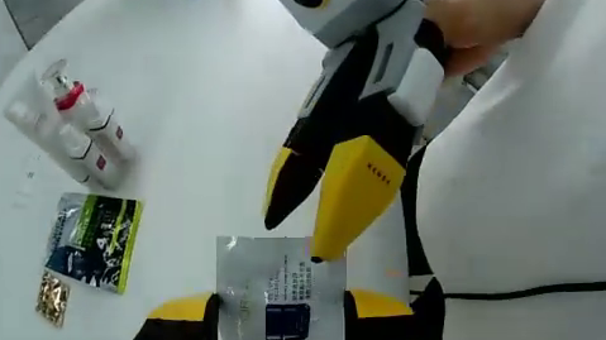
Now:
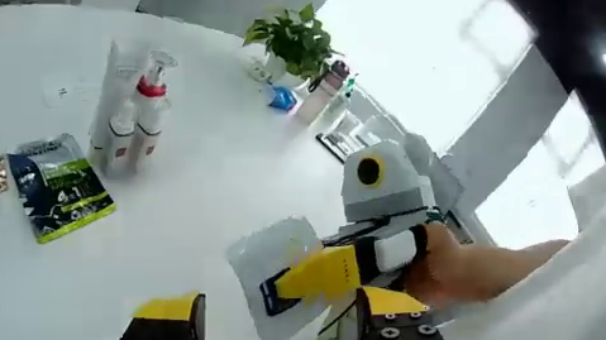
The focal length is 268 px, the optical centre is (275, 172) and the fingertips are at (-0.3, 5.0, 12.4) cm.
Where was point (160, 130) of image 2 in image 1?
[110, 113]
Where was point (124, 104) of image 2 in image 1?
[63, 133]
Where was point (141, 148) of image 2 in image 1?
[111, 141]
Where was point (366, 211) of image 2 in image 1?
[339, 32]
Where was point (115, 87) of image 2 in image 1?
[46, 132]
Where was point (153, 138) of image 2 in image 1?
[111, 123]
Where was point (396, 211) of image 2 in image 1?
[377, 16]
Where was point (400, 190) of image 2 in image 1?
out of view
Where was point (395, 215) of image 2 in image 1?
[379, 21]
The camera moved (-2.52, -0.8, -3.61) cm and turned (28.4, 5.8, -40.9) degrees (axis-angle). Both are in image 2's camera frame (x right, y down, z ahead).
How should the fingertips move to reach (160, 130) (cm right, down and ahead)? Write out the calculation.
In image 1: (110, 113)
Lens distortion: significant, but it mostly cancels in the depth
Corrected for the turn = (110, 113) rotated by (-28.4, -5.8, 40.9) degrees = (122, 135)
Parallax in x = 122 - 160 = -38 px
Pixels from centre = 122 - 275 = -153 px
Depth = (focal length * move right - pixels from centre * move ahead) / parallax = (268 * (-2.52) - (-153) * (-3.61)) / (-38) = (-675.36 - 552.33) / (-38) = -1227.69 / (-38) = 32.3 cm
Right of the camera ≈ -15.1 cm
Down from the camera ≈ -5.4 cm
Offset = (right, down, depth) - fingertips = (-15.1, -5.4, 32.3) - (-0.3, 5.0, 12.4) = (-14.8, -10.4, 19.9) cm
Would closing now pinch that exact spot? no
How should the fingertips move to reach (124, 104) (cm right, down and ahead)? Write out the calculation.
In image 1: (63, 133)
Lens distortion: significant, but it mostly cancels in the depth
Corrected for the turn = (63, 133) rotated by (-28.4, -5.8, 40.9) degrees = (72, 117)
Parallax in x = 72 - 124 = -52 px
Pixels from centre = 72 - 275 = -203 px
Depth = (focal length * move right - pixels from centre * move ahead) / parallax = (268 * (-2.52) - (-203) * (-3.61)) / (-52) = (-675.36 - 732.83) / (-52) = -1408.19 / (-52) = 27.1 cm
Right of the camera ≈ -17.8 cm
Down from the camera ≈ -8.0 cm
Offset = (right, down, depth) - fingertips = (-17.8, -8.0, 27.1) - (-0.3, 5.0, 12.4) = (-17.5, -13.0, 14.7) cm
Would closing now pinch that exact spot? no
